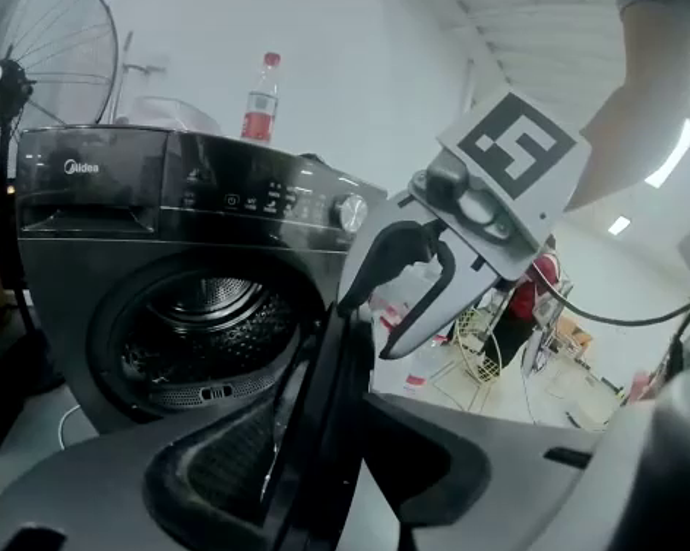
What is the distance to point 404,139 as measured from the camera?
1314 millimetres

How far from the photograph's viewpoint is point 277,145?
3.007 feet

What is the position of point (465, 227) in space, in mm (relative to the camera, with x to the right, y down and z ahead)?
(82, -33, 142)

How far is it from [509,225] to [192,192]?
0.31 m

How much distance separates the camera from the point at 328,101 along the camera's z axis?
94.6 cm

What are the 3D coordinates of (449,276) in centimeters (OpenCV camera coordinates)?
(7.1, 0.0, 14.4)

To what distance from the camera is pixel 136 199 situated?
18.8 cm

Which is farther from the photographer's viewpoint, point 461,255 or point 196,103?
point 196,103

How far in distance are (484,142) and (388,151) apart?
136.8 cm

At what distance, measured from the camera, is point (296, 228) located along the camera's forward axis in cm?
33.8

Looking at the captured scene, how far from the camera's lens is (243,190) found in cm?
26.3

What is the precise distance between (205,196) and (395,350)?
27.4 centimetres

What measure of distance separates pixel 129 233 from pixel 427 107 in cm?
177.5

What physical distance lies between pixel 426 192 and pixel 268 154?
0.712ft

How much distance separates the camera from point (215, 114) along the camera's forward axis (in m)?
0.71

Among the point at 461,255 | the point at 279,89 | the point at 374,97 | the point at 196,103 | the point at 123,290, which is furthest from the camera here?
the point at 374,97

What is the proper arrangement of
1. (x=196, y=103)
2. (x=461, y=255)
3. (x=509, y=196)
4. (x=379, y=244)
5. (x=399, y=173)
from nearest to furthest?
(x=509, y=196) → (x=461, y=255) → (x=379, y=244) → (x=196, y=103) → (x=399, y=173)

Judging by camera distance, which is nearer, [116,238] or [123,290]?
[116,238]

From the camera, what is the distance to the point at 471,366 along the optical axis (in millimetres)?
1935

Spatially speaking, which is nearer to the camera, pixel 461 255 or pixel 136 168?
pixel 461 255

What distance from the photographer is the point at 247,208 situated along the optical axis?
27.7cm

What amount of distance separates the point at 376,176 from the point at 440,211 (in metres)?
1.30

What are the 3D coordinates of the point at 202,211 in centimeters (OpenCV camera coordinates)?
(-18.0, -8.5, 24.2)
